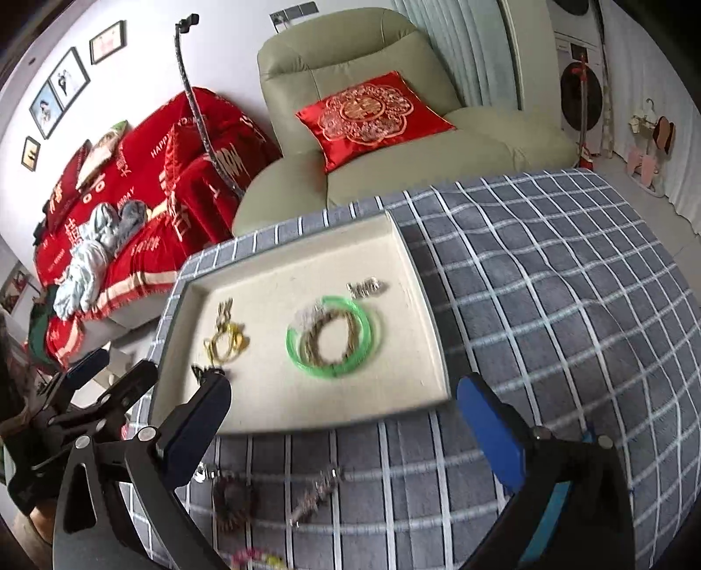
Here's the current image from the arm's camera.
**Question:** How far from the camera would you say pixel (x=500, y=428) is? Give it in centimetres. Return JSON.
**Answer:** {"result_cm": 6.7}

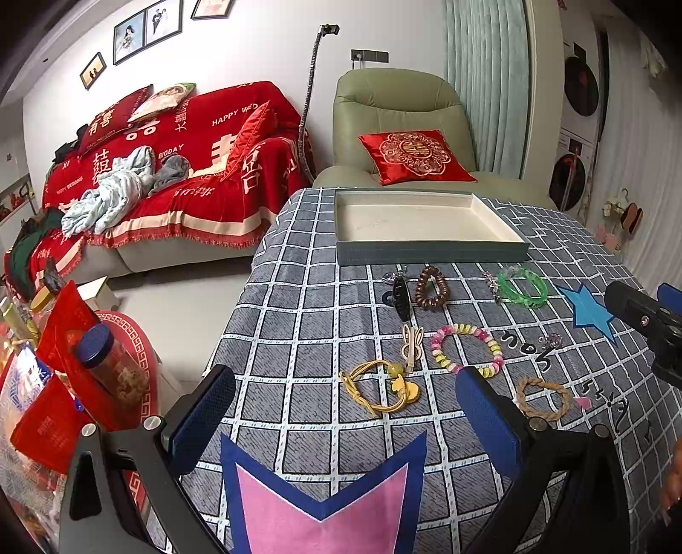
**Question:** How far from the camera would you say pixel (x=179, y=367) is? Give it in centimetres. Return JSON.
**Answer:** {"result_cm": 85.9}

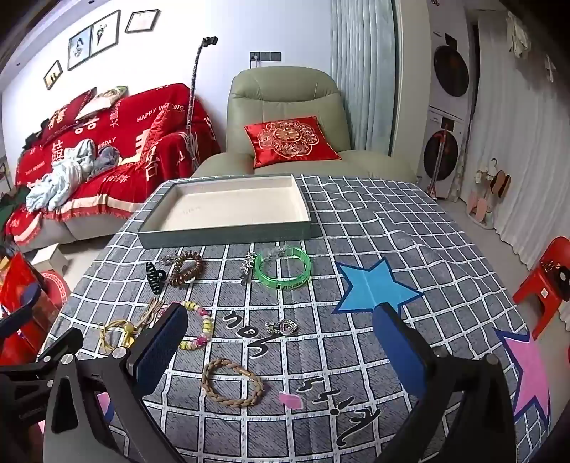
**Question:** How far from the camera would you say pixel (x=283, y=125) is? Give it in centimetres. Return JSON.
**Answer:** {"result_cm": 104.6}

